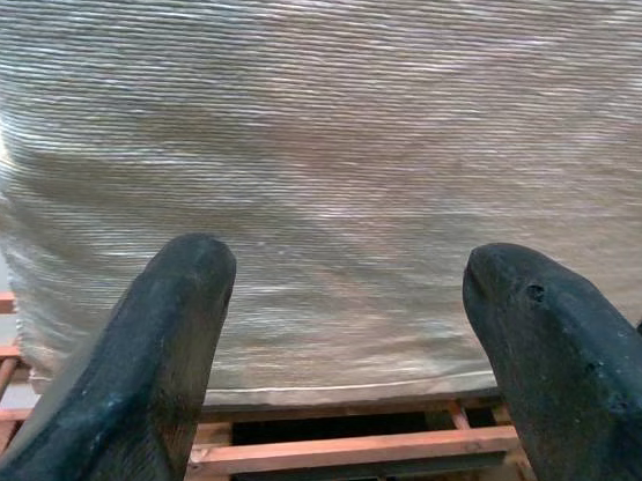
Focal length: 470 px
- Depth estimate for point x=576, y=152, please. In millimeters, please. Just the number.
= 188
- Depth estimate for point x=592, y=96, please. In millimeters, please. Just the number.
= 173
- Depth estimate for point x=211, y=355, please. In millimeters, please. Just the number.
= 91
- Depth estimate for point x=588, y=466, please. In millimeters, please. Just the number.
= 65
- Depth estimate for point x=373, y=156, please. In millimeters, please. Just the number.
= 173
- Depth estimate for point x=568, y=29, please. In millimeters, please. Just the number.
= 157
